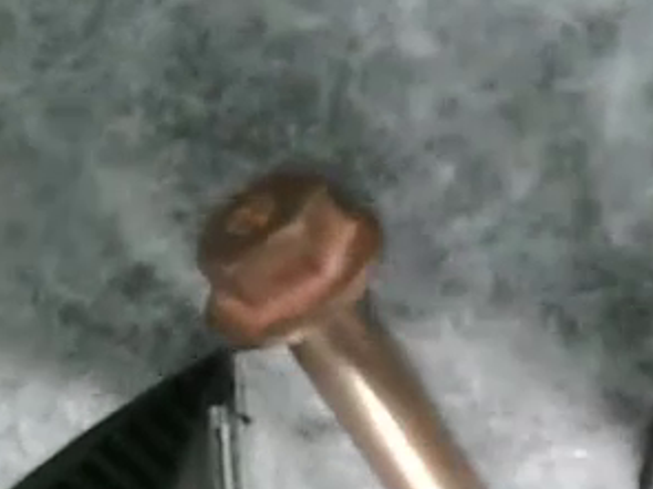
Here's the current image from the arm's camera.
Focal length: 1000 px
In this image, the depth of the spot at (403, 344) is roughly 11.1 centimeters.
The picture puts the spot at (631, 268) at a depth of 10.7 centimeters.
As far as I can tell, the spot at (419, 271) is 10.7 centimeters from the camera.
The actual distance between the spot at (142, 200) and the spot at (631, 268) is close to 5.2 centimeters.
